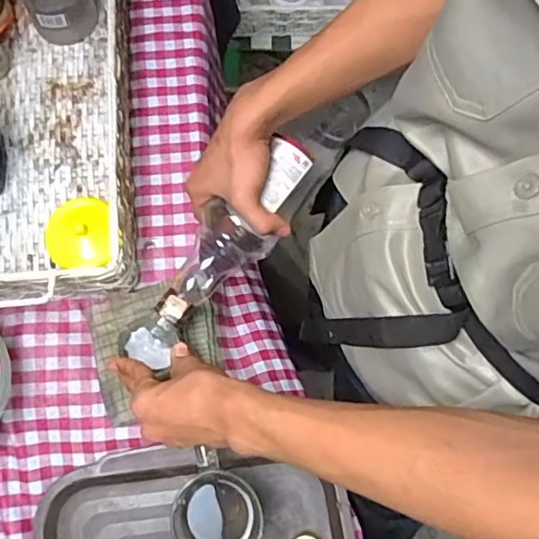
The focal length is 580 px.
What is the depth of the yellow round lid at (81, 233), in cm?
60.6
